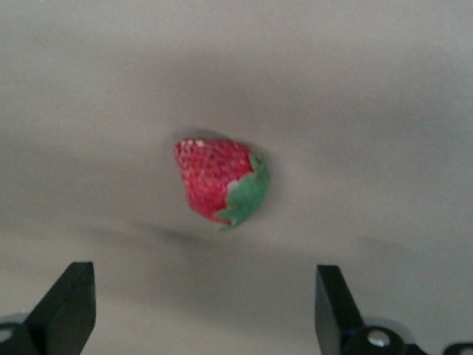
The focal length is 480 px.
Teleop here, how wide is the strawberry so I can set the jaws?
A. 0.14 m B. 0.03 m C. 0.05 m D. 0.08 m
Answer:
B. 0.03 m
